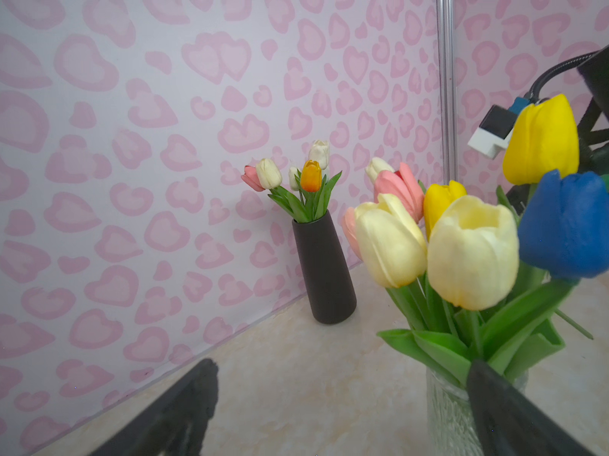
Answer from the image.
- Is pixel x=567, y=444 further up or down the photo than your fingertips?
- Down.
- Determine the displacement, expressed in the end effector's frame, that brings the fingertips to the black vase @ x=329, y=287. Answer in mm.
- 13 millimetres to the left, 226 millimetres down, 327 millimetres forward.
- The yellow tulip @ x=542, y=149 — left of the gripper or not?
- No.
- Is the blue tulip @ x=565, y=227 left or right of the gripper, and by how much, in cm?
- 9 centimetres to the right.
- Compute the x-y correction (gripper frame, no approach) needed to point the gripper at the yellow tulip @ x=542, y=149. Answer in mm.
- 106 millimetres to the right, 63 millimetres up.
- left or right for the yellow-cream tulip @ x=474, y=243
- Right.
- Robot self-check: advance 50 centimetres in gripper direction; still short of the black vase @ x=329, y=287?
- No.
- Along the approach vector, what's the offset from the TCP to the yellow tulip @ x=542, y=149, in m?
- 0.07 metres.
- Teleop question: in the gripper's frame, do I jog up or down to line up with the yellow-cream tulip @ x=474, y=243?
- Up.
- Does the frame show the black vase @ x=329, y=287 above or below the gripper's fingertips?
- Above.
